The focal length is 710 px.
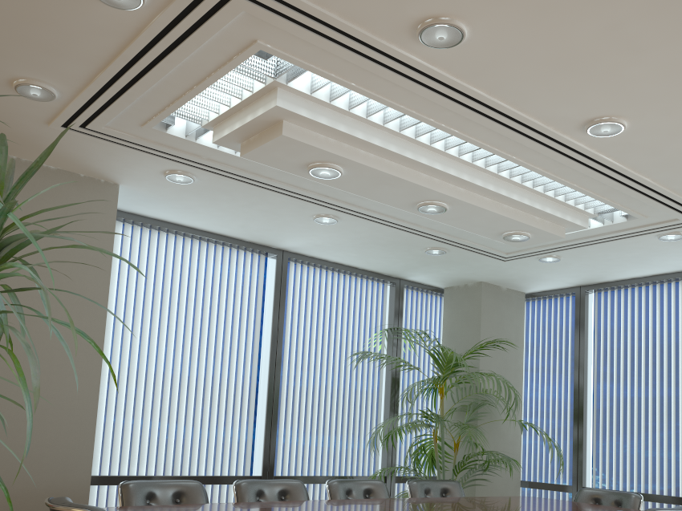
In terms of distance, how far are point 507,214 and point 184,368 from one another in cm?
323

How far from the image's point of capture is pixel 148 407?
245 inches

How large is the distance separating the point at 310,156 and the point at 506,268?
373 centimetres

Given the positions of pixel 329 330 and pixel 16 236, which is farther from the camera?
pixel 329 330

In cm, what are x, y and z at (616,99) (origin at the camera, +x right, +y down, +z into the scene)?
(144, -81, 378)

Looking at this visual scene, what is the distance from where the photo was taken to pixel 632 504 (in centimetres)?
565

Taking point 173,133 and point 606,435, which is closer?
point 173,133

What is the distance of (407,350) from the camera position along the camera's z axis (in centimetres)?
826

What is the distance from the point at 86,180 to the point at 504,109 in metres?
3.18

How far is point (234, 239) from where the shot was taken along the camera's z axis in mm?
6924

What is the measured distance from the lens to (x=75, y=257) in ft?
17.4

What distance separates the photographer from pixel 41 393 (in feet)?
16.3

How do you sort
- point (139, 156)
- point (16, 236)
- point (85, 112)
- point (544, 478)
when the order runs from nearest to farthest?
point (16, 236) < point (85, 112) < point (139, 156) < point (544, 478)

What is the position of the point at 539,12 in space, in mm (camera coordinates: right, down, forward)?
(840, -1016, 3113)

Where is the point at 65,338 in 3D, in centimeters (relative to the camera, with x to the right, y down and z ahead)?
(-199, 60, 515)

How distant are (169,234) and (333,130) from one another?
2.95 m

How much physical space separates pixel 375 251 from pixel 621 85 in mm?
3698

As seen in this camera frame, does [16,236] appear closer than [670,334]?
Yes

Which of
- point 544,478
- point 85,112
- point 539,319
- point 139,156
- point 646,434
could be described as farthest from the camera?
point 539,319

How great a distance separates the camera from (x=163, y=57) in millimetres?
3684

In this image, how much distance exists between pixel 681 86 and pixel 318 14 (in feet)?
6.05

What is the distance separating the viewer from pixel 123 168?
526cm

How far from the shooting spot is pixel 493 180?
195 inches
